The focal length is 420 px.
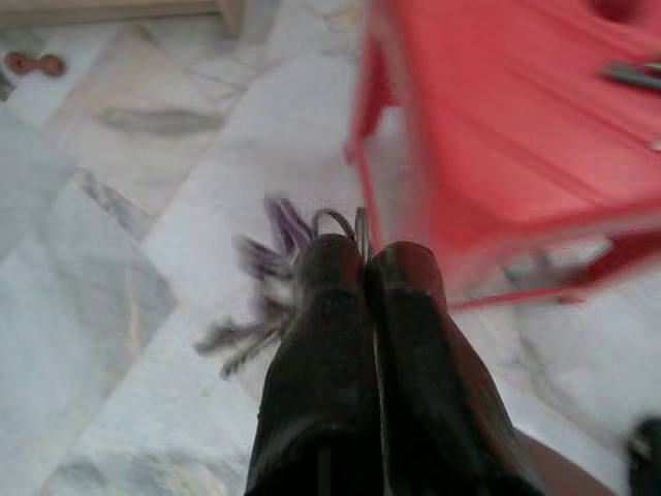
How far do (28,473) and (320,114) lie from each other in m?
0.78

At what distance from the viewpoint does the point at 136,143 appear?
79.5 cm

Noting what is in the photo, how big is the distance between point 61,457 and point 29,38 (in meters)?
0.83

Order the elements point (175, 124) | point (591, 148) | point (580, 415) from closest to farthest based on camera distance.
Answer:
point (591, 148) < point (580, 415) < point (175, 124)

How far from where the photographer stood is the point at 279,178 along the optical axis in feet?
2.41

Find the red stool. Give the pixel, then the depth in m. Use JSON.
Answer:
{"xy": [515, 133], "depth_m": 0.250}

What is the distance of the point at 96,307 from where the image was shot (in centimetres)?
71.1

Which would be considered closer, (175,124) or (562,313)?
(562,313)

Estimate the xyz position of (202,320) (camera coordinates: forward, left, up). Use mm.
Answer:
(689, 221, -124)

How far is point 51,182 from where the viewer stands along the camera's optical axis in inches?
31.12

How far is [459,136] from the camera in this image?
0.26 m

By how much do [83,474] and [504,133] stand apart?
30.68 inches

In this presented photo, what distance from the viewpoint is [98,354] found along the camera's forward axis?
69.3 cm

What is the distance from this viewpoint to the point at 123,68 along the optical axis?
0.84 m

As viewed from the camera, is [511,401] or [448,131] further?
[511,401]

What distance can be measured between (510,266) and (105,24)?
929mm

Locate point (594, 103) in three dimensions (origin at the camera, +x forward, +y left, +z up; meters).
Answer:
(0.251, -0.157, 0.087)

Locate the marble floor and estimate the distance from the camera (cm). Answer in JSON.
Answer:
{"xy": [124, 207], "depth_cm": 75.4}

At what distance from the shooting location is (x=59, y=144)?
2.666 ft
